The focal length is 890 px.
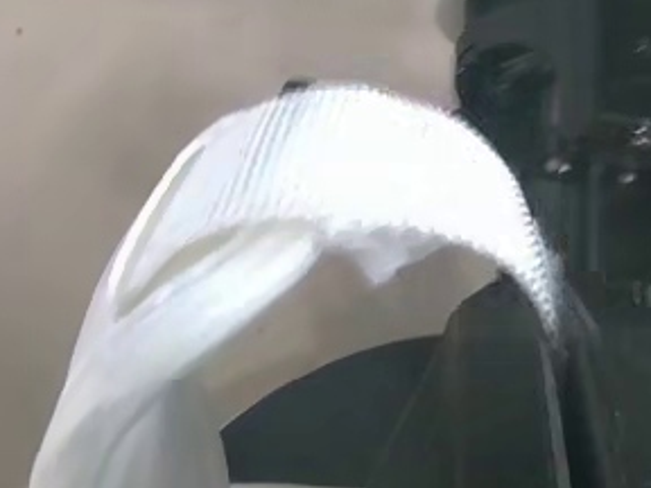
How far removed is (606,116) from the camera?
0.14 metres

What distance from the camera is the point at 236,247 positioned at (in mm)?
77

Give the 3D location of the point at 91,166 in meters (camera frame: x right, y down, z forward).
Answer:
(-0.055, -0.019, 0.223)

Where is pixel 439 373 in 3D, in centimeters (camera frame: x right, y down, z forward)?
(0.9, 1.1, 7.3)

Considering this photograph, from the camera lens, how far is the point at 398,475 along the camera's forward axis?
0.07 meters

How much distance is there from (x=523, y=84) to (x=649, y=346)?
0.10m

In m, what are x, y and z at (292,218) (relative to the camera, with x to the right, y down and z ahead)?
(-0.002, -0.002, 0.075)

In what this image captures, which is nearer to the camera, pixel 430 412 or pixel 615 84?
pixel 430 412

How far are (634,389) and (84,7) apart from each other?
0.23 m

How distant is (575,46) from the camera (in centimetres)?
14.5

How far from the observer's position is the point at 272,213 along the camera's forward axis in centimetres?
7.5

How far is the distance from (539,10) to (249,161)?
0.299 feet

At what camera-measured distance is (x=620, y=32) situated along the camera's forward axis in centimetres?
14.3

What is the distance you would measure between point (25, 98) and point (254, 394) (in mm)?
98

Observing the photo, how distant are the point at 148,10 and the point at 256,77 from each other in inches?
1.50

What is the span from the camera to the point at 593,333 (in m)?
0.07

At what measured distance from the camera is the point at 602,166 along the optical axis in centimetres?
15.3

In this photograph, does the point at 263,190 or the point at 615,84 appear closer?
the point at 263,190

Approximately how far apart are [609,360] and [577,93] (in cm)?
8.2

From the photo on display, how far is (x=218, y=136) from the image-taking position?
8.5 cm
